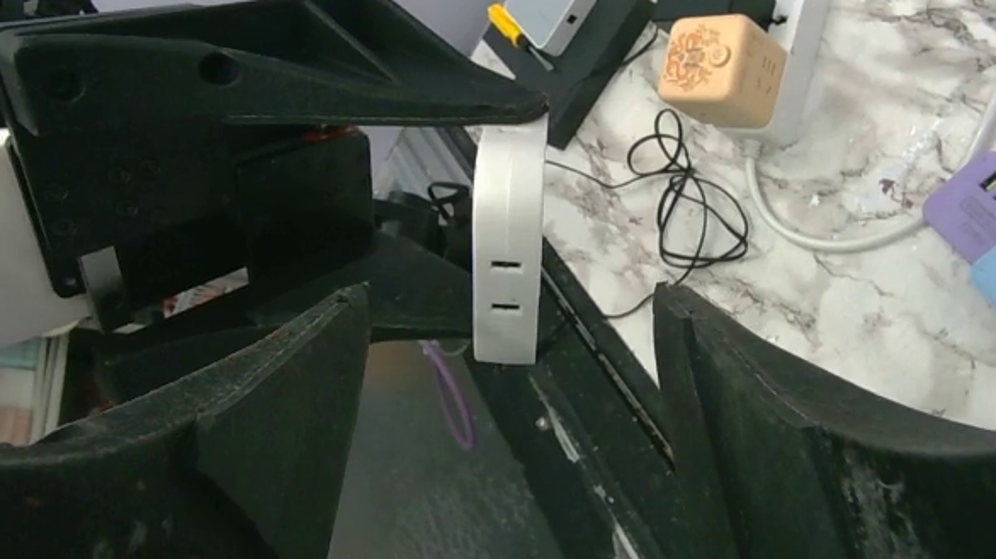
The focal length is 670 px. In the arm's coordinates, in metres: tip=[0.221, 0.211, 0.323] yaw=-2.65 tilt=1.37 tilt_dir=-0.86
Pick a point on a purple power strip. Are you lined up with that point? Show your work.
Purple power strip: pixel (990, 204)
Spot straight below the gripper: (976, 402)
Offset right in the picture ≈ 0.038 m
Offset up in the picture ≈ 0.090 m
Picture right, in the arm's axes = (cos(yaw), sin(yaw)) = (cos(-2.65), sin(-2.65)) = (-0.882, -0.472)
Picture up, in the arm's axes = (-sin(yaw), cos(yaw)) = (0.472, -0.882)
Move = offset right · picture right + offset up · picture up = 0.038 · (-0.882, -0.472) + 0.090 · (0.472, -0.882) = (0.009, -0.097) m
Goal = tip + move = (0.221, 0.211) + (0.009, -0.097) = (0.230, 0.114) m
Distance to move = √(0.009² + (-0.097)²) = 0.097 m
Lined up (within 0.02 m)? 0.097 ≥ 0.02, so no
